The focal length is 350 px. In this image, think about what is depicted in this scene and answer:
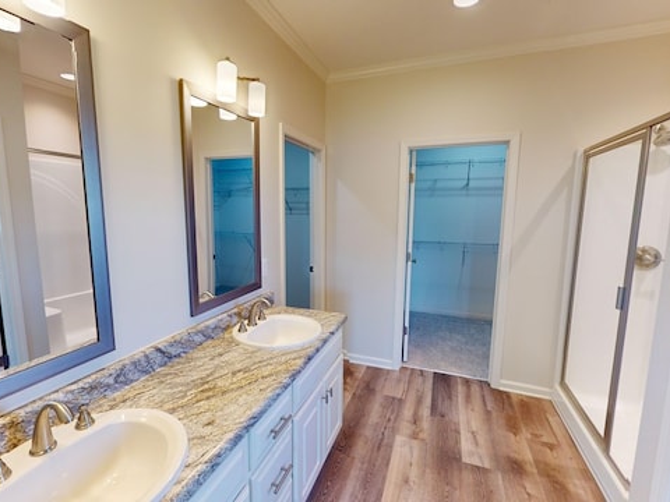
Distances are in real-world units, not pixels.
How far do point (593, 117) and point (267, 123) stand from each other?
7.44 feet

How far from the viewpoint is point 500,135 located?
2730 millimetres

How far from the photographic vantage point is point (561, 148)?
2.64 meters

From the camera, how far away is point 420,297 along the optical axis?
17.0ft

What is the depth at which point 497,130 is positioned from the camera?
2.74 metres

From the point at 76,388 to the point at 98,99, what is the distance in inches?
37.9

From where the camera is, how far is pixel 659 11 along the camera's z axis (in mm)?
2211

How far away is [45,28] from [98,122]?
275 millimetres

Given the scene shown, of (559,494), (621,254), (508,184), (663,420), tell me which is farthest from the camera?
(508,184)

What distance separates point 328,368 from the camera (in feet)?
6.26

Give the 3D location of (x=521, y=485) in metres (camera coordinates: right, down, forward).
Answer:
(1.01, 1.29, 1.97)

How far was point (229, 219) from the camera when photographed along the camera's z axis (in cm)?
192

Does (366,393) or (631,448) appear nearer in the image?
(631,448)

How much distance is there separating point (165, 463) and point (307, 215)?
326 centimetres

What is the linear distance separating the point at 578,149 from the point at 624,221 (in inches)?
24.7

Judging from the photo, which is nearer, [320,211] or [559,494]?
[559,494]

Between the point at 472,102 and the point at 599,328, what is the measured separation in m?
1.86

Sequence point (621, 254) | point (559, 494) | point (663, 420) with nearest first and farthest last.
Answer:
1. point (663, 420)
2. point (559, 494)
3. point (621, 254)

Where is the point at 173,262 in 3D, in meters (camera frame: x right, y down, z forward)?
(-0.72, 0.05, 1.50)

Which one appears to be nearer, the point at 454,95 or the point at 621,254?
the point at 621,254

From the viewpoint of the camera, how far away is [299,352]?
5.23 ft

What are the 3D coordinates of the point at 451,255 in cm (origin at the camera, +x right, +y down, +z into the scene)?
(160, 7, 495)

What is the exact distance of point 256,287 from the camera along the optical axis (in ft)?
7.05
